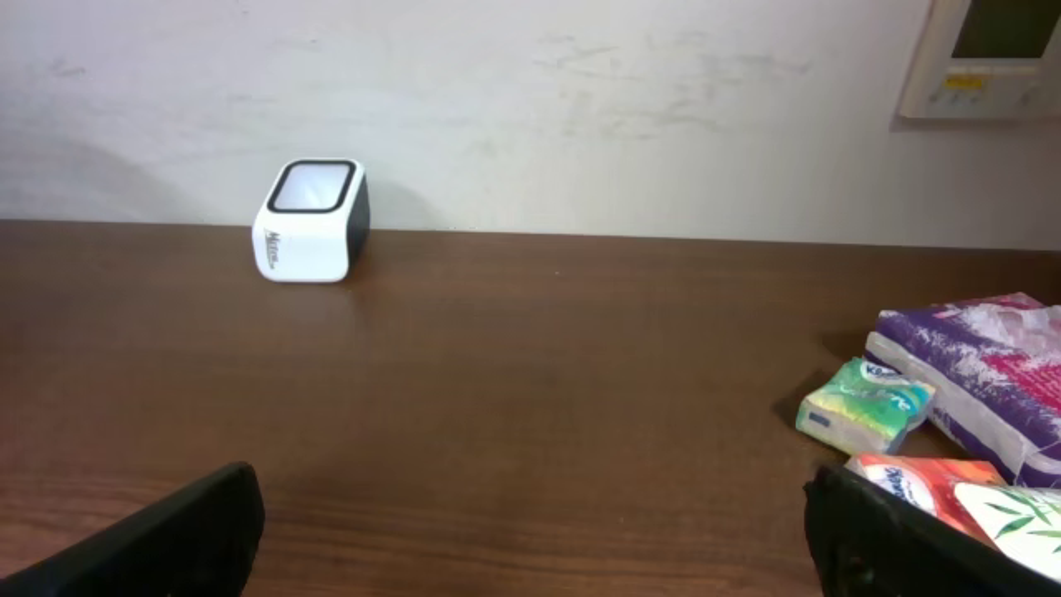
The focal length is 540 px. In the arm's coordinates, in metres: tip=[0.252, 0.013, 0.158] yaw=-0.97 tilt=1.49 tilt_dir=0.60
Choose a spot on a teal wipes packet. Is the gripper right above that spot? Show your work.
Teal wipes packet: at (867, 407)
Where the gripper would land: below the picture
Error right in the picture ≈ 0.202 m
Error up in the picture ≈ 0.184 m
Picture right, in the arm's axes = (cos(yaw), sin(yaw)) = (cos(-0.97), sin(-0.97)) = (0.565, -0.825)
Picture up, in the arm's axes = (-sin(yaw), cos(yaw)) = (0.825, 0.565)
Move = error right × picture right + error up × picture up = 0.202 × (0.565, -0.825) + 0.184 × (0.825, 0.565) = (0.266, -0.063) m
New position = tip + move = (0.252, 0.013) + (0.266, -0.063) = (0.518, -0.050) m
Length of the move = √(0.266² + (-0.063)²) = 0.273 m
Lined up (within 0.02 m)? 0.273 ≥ 0.02, so no
